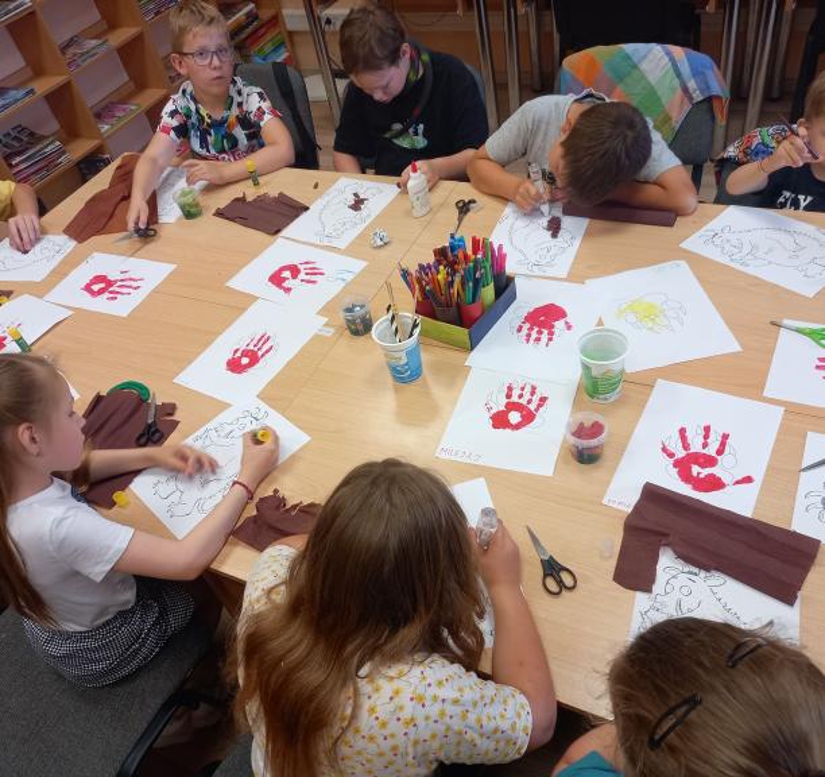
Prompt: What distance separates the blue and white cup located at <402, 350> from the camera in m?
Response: Approximately 1.63 meters.

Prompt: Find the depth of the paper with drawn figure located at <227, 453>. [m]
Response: It's about 1.65 meters away.

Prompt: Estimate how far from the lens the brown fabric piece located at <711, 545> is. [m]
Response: 1.39 meters.

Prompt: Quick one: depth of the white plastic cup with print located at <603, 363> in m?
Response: About 1.54 meters from the camera.

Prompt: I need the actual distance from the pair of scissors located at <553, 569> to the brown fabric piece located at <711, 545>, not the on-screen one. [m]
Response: 0.22 meters or so.

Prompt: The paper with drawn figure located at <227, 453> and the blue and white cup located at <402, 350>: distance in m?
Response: About 0.34 meters, straight-line.

